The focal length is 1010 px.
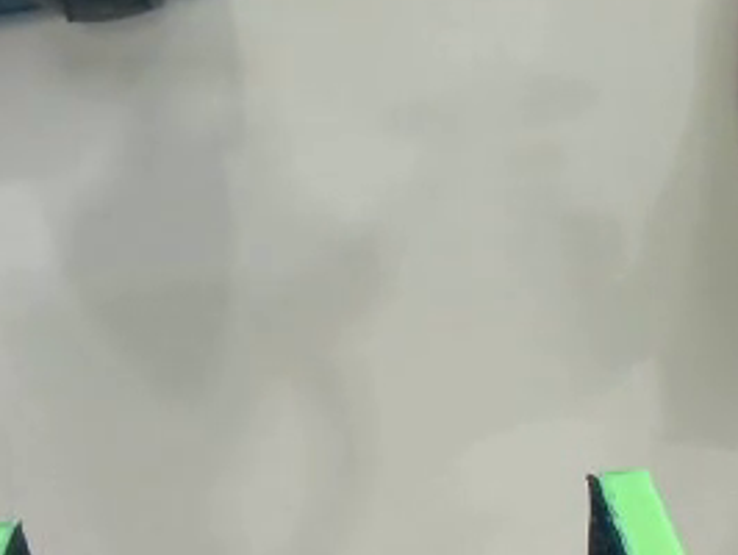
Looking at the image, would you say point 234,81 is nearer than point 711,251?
Yes

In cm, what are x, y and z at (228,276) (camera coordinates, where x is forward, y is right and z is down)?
(44.7, -6.2, 0.0)

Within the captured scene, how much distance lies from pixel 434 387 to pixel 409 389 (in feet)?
0.04

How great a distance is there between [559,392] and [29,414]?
9.93 inches

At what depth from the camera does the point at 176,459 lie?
450 mm

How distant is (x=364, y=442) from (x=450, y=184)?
127 millimetres

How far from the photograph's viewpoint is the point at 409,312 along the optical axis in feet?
1.53

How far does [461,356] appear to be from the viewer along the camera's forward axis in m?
0.48

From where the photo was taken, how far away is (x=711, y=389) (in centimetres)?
51.0

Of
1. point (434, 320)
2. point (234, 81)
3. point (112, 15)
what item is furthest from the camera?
point (434, 320)

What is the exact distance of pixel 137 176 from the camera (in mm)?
432

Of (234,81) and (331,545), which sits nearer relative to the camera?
(234,81)

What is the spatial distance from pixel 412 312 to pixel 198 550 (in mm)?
150

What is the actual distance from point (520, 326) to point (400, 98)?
12.2 cm

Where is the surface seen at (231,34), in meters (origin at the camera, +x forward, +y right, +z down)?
(0.434, -0.060, -0.107)

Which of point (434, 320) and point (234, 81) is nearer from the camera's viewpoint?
point (234, 81)

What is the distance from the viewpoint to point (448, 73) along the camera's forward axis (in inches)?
18.07

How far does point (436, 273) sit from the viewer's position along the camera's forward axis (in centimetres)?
46.8

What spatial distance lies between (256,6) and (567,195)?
172 mm

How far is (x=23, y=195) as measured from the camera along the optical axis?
1.383 ft

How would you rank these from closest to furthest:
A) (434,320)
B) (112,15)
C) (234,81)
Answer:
(112,15) → (234,81) → (434,320)

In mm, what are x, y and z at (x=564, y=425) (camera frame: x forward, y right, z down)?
(492, 97, 74)

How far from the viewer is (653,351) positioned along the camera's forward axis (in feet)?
1.64
